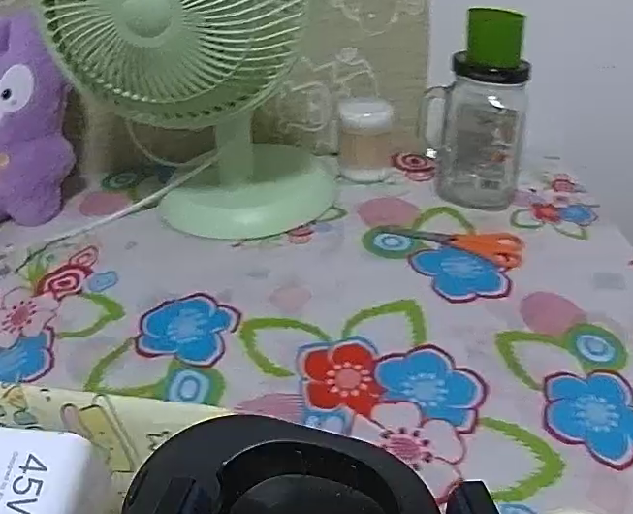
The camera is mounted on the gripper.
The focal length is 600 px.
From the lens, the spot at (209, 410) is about 22.7 centimeters away.
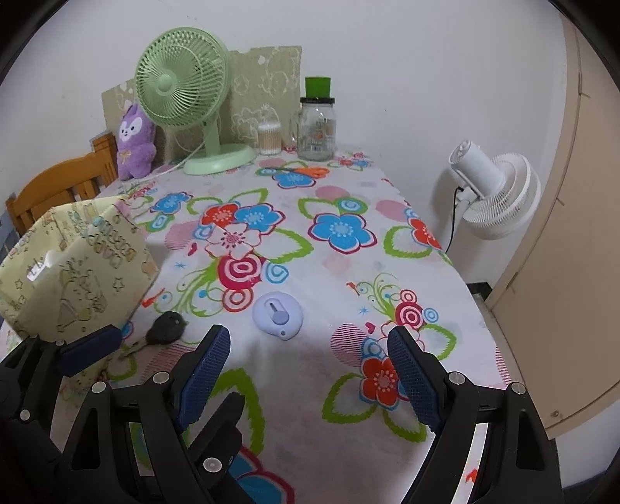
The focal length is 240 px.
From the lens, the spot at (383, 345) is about 17.2 centimeters away.
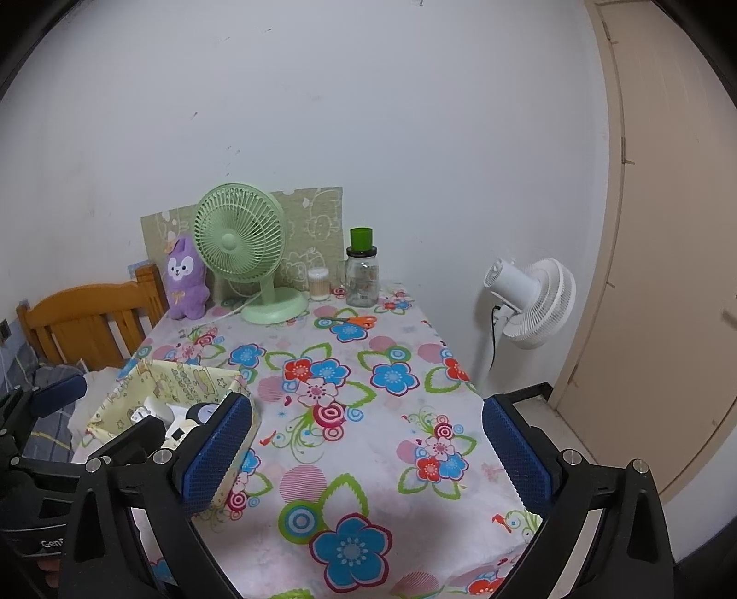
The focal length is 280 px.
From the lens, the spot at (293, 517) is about 25.1 centimeters away.
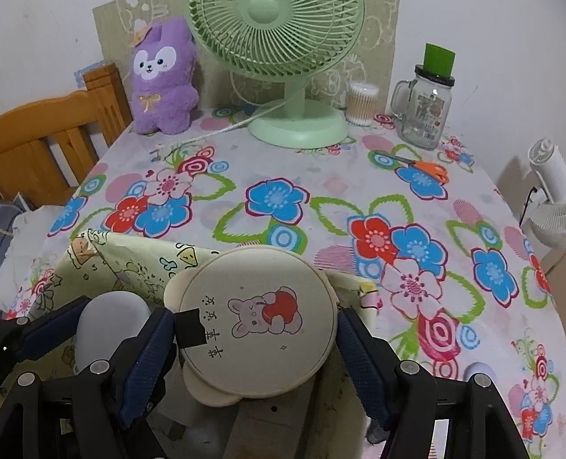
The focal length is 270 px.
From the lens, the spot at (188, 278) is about 12.4 centimeters away.
